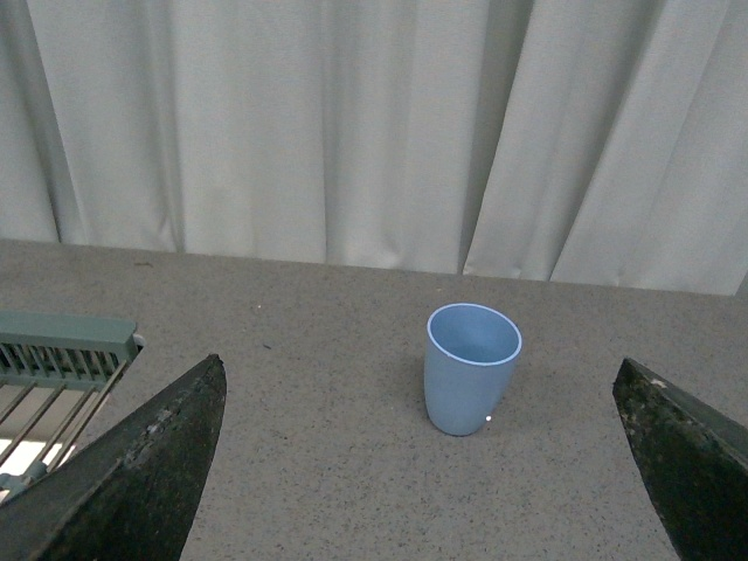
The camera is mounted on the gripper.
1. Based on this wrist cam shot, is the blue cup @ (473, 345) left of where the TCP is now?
No
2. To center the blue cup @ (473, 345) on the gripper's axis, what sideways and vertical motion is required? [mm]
Move the gripper 85 mm to the right and 199 mm down.
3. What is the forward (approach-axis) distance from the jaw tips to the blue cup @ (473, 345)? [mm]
Still 274 mm.
